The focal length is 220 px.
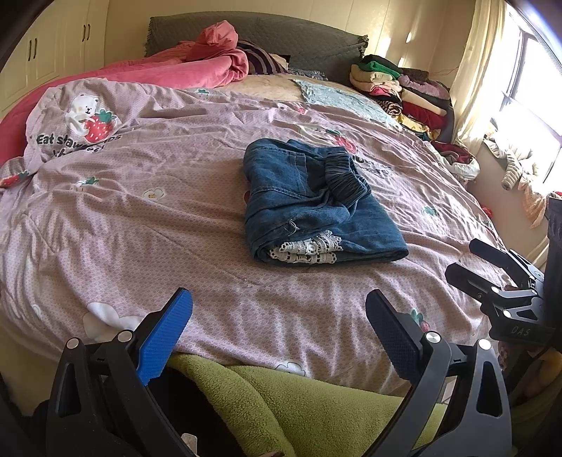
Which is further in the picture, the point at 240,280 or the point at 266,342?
the point at 240,280

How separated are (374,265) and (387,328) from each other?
0.532ft

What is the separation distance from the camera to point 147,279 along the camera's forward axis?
6.77 inches

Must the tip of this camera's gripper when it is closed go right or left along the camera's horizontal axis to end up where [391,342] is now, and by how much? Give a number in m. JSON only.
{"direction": "right", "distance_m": 0.050}

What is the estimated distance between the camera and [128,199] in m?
0.207

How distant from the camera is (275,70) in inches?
49.55

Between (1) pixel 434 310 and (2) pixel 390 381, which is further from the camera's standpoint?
(1) pixel 434 310

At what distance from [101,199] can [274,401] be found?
0.928 ft

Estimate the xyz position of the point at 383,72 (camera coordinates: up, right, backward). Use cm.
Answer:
(134.0, 87.9, -128.6)

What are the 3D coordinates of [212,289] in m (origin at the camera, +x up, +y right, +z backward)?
(-0.051, -0.059, -0.182)

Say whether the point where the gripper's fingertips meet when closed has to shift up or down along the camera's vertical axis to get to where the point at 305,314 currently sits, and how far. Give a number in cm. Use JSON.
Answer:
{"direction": "down", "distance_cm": 4.1}

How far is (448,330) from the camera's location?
0.191m

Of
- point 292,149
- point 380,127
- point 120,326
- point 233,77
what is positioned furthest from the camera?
point 233,77

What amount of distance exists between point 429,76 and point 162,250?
231.8cm

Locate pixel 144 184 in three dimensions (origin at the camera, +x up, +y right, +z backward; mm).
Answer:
(66, -188, -255)

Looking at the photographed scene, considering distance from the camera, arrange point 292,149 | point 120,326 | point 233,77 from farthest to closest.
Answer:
1. point 233,77
2. point 292,149
3. point 120,326

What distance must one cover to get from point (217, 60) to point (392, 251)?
105.0 centimetres

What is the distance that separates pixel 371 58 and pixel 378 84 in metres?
0.297

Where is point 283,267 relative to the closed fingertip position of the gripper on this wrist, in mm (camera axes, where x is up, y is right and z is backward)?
(0, 5, -76)

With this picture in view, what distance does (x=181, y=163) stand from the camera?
29.4 centimetres

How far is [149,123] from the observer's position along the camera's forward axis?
1.183ft

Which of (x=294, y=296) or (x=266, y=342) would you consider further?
(x=294, y=296)

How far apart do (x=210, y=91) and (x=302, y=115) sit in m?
0.294

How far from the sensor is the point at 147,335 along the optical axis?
2.54 inches

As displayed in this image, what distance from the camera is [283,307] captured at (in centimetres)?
18.7

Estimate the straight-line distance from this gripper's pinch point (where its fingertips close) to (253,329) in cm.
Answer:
6.7

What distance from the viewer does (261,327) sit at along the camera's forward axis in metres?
0.173
